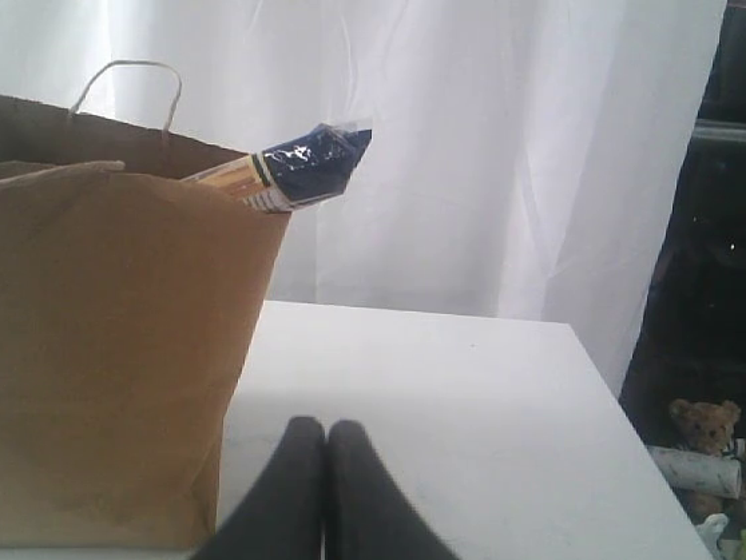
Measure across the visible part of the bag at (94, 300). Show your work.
Physical size ~ 29.4 cm
Edges: (94, 116), (94, 544)
Apparent size = 544 - 116 = 428 px
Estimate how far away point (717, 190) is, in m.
2.31
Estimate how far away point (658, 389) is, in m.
1.73
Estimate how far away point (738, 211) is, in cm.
234.4
